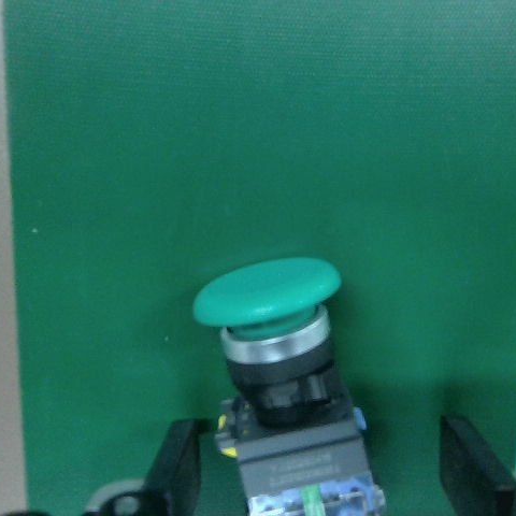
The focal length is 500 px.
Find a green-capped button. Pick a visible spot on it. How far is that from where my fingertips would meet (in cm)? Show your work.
Where the fingertips would meet: pixel (317, 438), depth ≈ 16.0 cm
Green-capped button: pixel (262, 300), depth ≈ 12.8 cm
Ahead = object depth - fingertip depth = 12.8 - 16.0 = -3.2 cm
Right of the fingertips ≈ -1.6 cm
Down from the fingertips ≈ -4.7 cm
Straight-line distance = √(ahead² + right² + down²) = √((-3.2)² + (-1.6)² + (-4.7)²) = 5.9 cm
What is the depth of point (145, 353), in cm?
14.3
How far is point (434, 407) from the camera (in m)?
0.150
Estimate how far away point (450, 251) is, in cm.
14.2
